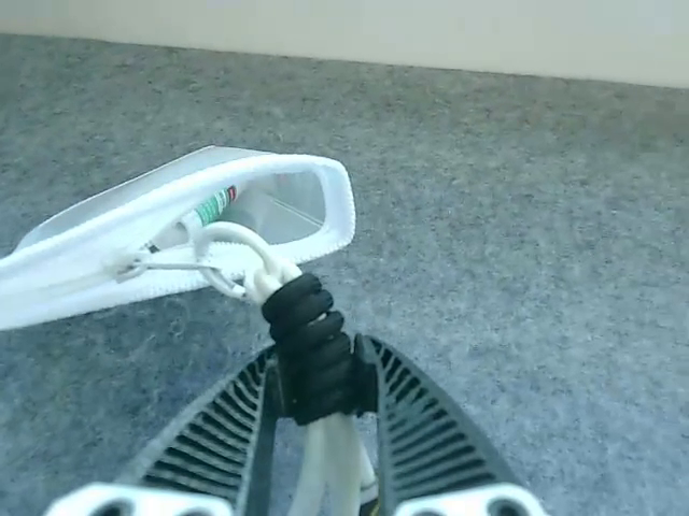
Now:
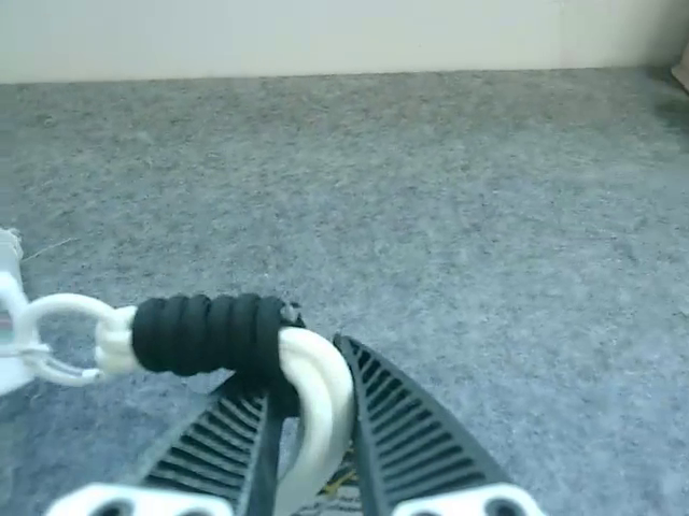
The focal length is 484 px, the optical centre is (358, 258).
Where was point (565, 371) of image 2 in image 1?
[667, 404]
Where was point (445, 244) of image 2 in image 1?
[556, 257]
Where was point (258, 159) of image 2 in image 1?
[380, 147]
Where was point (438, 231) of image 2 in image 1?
[551, 243]
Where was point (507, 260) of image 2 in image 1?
[619, 284]
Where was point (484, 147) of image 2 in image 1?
[607, 164]
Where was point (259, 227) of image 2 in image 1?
[377, 213]
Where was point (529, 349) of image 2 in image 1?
[631, 376]
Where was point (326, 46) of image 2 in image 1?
[457, 41]
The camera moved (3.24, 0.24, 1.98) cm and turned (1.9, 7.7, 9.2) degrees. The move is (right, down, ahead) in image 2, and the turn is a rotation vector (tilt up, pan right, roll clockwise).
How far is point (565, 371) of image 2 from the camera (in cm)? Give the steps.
In image 1: (667, 404)
Lens distortion: small
Corrected for the turn = (667, 404) rotated by (-1.9, -7.7, -9.2) degrees = (603, 367)
Shift in x = 603 − 565 = 38 px
Pixels from centre = 603 − 358 = 245 px
Depth = (focal length × move right − pixels from centre × move ahead) ÷ shift = (484 × 3.24 − 245 × 1.98) ÷ 38 = (1568.16 − 485.1) ÷ 38 = 1083.06 ÷ 38 = 28.5 cm
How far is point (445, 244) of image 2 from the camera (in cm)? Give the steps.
In image 1: (556, 257)
Lens distortion: small
Corrected for the turn = (556, 257) rotated by (-1.9, -7.7, -9.2) degrees = (482, 248)
Shift in x = 482 − 445 = 37 px
Pixels from centre = 482 − 358 = 124 px
Depth = (focal length × move right − pixels from centre × move ahead) ÷ shift = (484 × 3.24 − 124 × 1.98) ÷ 37 = (1568.16 − 245.52) ÷ 37 = 1322.64 ÷ 37 = 35.7 cm
